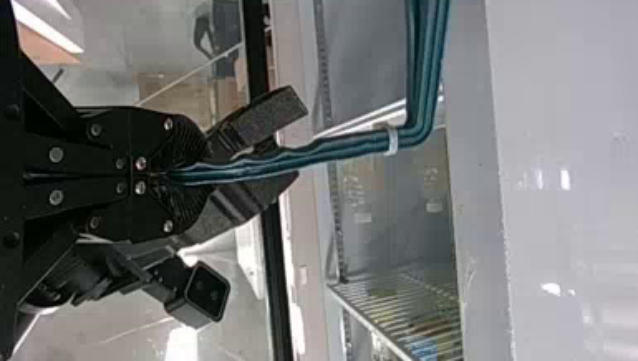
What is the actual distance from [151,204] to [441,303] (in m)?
0.50

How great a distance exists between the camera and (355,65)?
0.57 metres

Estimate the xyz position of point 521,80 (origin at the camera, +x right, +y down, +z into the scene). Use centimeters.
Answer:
(11.7, -5.8, 20.4)

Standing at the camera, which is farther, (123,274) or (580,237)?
(123,274)

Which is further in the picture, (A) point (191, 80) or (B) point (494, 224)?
(A) point (191, 80)

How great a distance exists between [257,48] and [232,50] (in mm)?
86

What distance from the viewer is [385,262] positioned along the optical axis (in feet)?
2.20

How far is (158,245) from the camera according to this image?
0.25 metres

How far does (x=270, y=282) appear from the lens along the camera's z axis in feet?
2.12

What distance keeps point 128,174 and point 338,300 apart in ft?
1.73

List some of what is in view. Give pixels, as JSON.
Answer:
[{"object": "basket handle", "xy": [322, 149]}]

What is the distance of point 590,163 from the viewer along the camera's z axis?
8.50 inches

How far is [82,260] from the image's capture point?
0.31 m

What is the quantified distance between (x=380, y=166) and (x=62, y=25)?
0.60m

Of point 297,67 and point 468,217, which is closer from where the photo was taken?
point 468,217

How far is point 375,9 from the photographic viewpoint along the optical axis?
1.696 feet

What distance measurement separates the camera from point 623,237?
223 mm

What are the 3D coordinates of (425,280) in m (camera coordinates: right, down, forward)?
(0.188, 0.178, 0.634)
